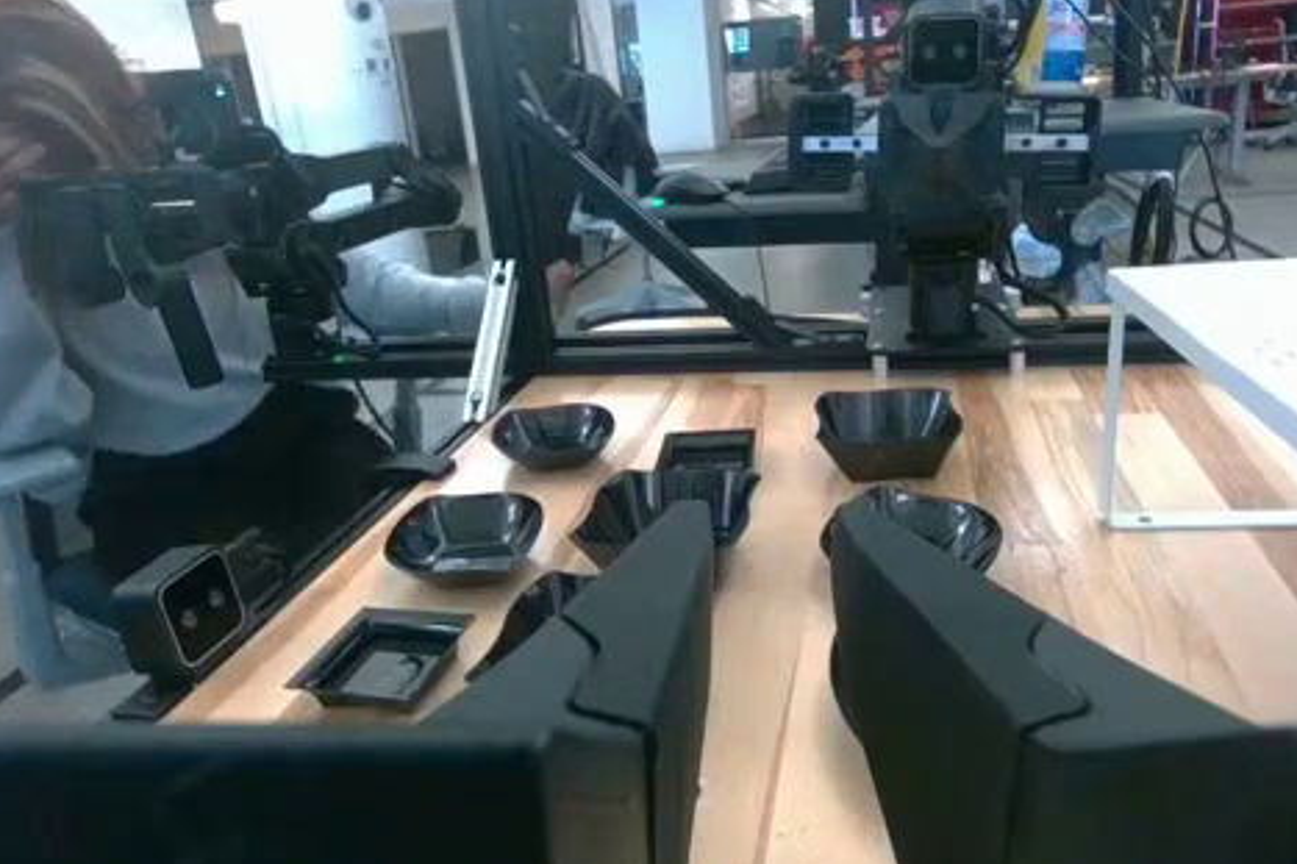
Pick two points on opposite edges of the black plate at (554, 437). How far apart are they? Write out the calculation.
True size ≈ 8.1 cm
Edges: (496, 444), (612, 431)
Size in the image = √((612 − 496)² + (444 − 431)²) = 117 px
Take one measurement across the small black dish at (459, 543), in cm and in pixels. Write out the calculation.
True size ≈ 8.3 cm
Edges: (387, 540), (534, 540)
Size in the image = 534 − 387 = 147 px
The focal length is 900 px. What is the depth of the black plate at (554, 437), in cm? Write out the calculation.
Distance from the camera = focal length × true size / size in the image = 900 × 8.1 / 117 = 62.3 cm
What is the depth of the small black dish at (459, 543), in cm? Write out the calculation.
Distance from the camera = focal length × true size / size in the image = 900 × 8.3 / 147 = 50.8 cm
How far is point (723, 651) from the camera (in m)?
0.408
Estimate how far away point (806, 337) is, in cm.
78.2
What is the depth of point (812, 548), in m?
0.487
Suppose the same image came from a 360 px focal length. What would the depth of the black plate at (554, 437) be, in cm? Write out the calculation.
Distance from the camera = focal length × true size / size in the image = 360 × 8.1 / 117 = 24.9 cm
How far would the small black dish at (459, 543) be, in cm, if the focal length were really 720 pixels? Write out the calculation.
Distance from the camera = focal length × true size / size in the image = 720 × 8.3 / 147 = 40.7 cm
